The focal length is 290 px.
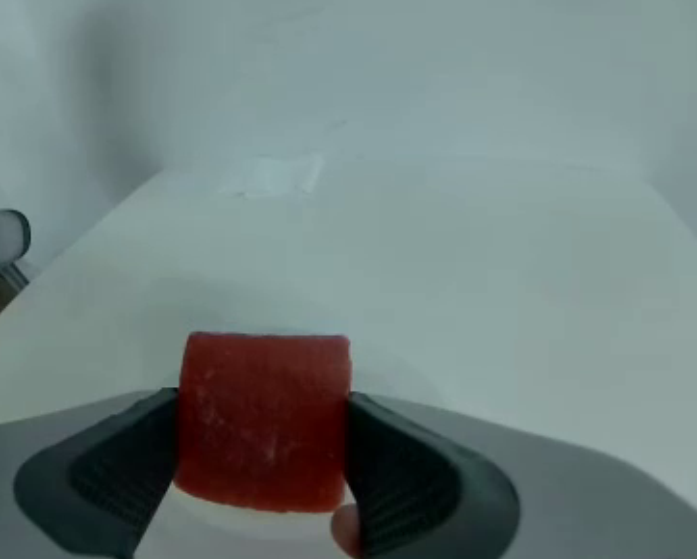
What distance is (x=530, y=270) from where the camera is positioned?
0.239 meters

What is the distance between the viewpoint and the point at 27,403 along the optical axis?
14.2 cm

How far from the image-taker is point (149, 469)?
6.8 cm

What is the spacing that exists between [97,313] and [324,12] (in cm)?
41.1

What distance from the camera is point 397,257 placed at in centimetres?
25.6

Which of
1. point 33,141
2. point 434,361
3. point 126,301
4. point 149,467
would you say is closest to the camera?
point 149,467

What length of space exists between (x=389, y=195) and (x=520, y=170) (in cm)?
17.9

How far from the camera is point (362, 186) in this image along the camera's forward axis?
333mm

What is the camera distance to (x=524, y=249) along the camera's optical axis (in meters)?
0.255

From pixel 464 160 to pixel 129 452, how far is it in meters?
0.416

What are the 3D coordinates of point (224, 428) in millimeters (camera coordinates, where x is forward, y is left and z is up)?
(85, 38, -50)

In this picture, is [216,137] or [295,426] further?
[216,137]

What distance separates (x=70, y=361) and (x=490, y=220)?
0.410 meters

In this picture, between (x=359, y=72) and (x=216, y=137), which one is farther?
(x=216, y=137)

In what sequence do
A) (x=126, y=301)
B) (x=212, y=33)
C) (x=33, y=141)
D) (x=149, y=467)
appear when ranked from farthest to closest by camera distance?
(x=33, y=141) > (x=212, y=33) > (x=126, y=301) > (x=149, y=467)

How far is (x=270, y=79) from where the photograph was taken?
317 millimetres

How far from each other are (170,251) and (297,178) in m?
0.182

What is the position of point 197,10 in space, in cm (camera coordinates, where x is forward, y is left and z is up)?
(24.6, 17.3, 34.7)

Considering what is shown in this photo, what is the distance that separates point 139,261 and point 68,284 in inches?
3.94

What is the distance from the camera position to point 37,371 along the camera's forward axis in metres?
0.163

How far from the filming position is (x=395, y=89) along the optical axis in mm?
317

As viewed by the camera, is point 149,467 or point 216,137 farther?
point 216,137

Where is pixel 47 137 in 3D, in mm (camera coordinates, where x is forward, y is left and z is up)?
(341, 594, 283)
